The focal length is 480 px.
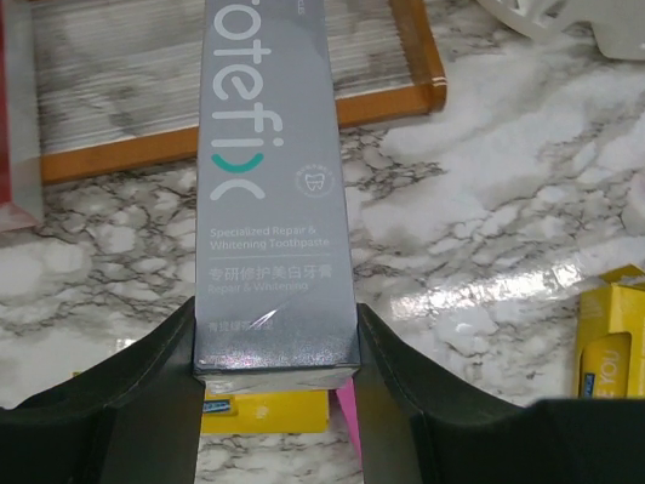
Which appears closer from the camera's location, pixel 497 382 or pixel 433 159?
pixel 497 382

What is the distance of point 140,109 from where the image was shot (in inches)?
15.09

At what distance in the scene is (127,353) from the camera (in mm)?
99

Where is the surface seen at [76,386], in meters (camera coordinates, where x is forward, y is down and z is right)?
(0.082, 0.026, -0.044)

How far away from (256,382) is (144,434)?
0.163 ft

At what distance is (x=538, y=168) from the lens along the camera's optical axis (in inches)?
14.94

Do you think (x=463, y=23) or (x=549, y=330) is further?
(x=463, y=23)

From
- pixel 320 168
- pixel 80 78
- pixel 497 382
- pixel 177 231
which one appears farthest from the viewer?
pixel 80 78

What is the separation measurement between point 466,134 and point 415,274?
4.88 inches

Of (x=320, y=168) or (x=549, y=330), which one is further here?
(x=549, y=330)

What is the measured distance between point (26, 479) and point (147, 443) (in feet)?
0.097

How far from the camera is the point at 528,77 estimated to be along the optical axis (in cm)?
40.1

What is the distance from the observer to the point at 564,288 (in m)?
0.355

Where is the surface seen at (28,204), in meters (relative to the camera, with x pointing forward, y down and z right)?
(0.314, -0.026, -0.200)

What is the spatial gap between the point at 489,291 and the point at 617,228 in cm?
11.4

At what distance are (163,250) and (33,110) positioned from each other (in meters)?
0.142

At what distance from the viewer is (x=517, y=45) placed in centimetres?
40.9

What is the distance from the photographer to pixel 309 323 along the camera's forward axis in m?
0.119

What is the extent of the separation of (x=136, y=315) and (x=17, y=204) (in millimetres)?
108

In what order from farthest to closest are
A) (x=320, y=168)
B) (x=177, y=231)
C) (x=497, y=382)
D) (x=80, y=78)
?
(x=80, y=78) > (x=177, y=231) > (x=497, y=382) > (x=320, y=168)

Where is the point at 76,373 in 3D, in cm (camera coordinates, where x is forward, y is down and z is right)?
(31.9, 9.1, -17.0)

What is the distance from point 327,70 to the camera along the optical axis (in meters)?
0.156

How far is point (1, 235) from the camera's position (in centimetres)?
35.5
